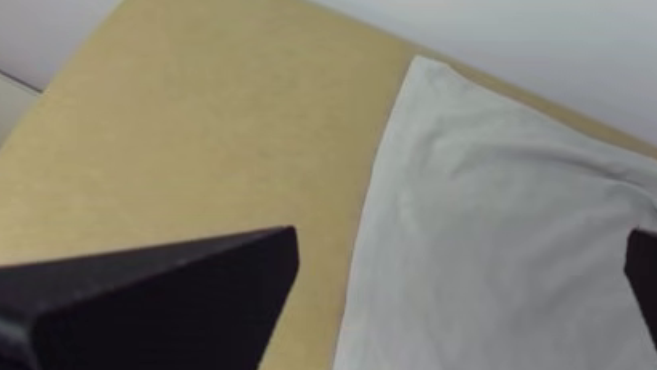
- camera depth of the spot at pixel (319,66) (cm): 48.8
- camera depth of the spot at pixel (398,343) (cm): 36.2
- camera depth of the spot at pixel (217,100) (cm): 44.0
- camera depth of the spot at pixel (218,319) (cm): 8.4
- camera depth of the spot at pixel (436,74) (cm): 51.8
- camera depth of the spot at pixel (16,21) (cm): 70.6
